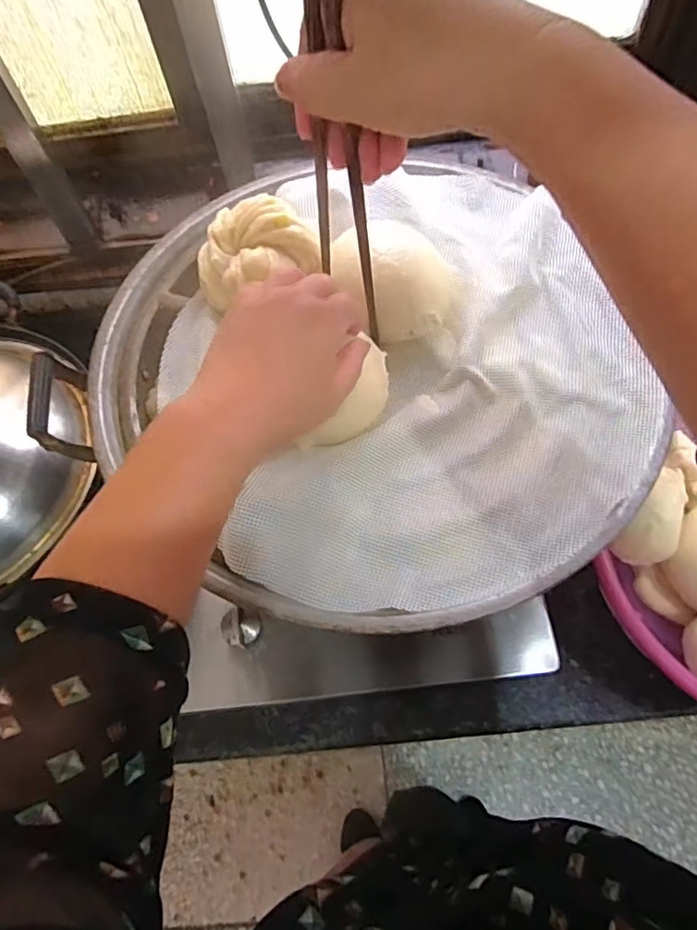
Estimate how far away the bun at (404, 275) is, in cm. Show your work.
Edges: (352, 226), (433, 335)
Physical size ≈ 9.6 cm
Size in pixels = √((433 - 352)² + (335 - 226)²) = 136 px
Focal length ≈ 560 px
Distance from the camera = focal length · physical size / size in pixels = 560 · 9.6 / 136 = 39.5 cm
